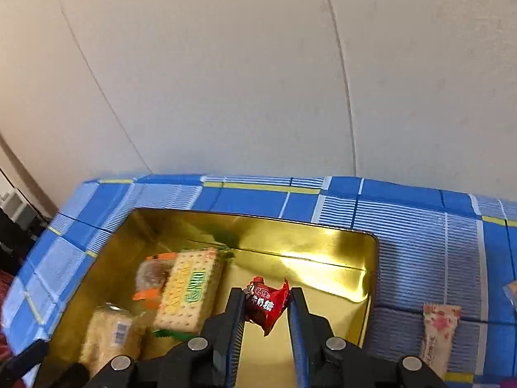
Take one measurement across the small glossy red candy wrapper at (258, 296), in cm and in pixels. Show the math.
Actual span ≈ 2.1 cm
Edges: (245, 288), (282, 312)
Apparent span = √((282 - 245)² + (312 - 288)²) = 44 px
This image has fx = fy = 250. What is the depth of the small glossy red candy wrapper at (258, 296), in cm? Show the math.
Depth = focal length · actual span / apparent span = 250 · 2.1 / 44 = 11.9 cm
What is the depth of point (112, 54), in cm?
27.1
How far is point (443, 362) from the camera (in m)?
0.121
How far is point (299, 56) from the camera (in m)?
0.219
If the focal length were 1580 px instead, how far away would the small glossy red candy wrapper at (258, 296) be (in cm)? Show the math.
Depth = focal length · actual span / apparent span = 1580 · 2.1 / 44 = 75.4 cm
